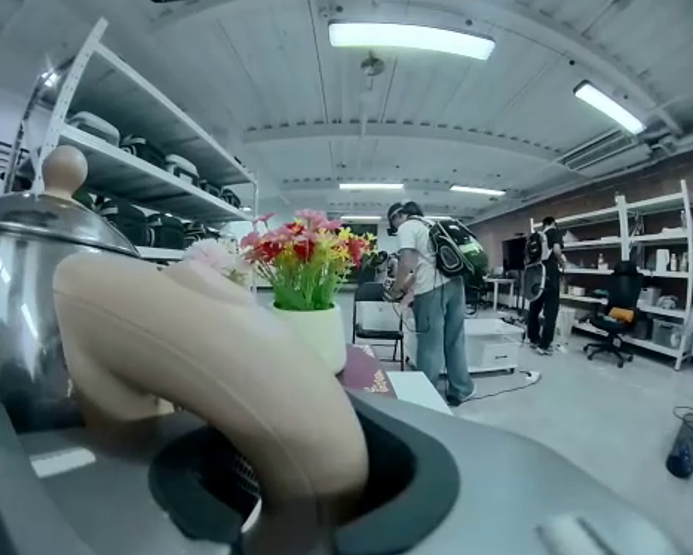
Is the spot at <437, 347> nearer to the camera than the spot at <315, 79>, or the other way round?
spot at <437, 347>
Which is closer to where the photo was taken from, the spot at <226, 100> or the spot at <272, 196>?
spot at <226, 100>
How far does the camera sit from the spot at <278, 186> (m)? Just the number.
4.38
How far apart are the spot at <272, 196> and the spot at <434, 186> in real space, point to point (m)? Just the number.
3.34
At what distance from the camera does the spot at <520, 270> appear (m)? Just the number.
4.28
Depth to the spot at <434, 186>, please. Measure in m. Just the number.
4.33
